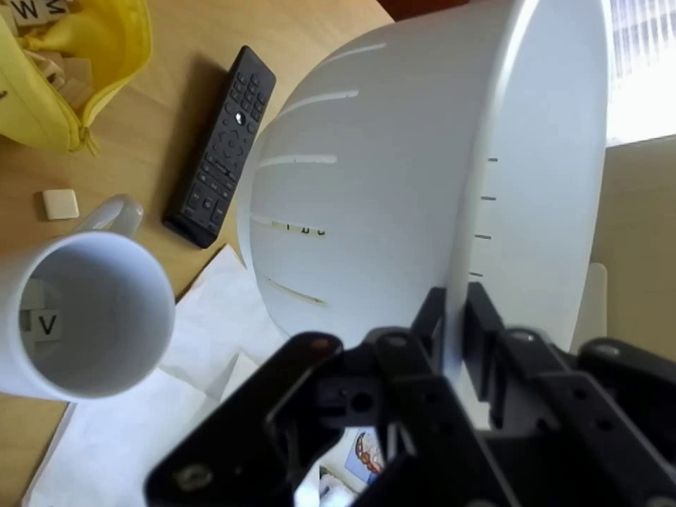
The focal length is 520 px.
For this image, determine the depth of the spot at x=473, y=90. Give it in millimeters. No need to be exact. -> Around 150 mm
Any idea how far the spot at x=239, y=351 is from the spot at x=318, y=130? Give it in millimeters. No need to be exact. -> Around 285 mm
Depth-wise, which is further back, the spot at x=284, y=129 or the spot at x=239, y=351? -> The spot at x=239, y=351
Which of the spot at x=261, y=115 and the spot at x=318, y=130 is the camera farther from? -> The spot at x=261, y=115
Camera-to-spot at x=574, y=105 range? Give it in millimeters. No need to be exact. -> Around 260 mm
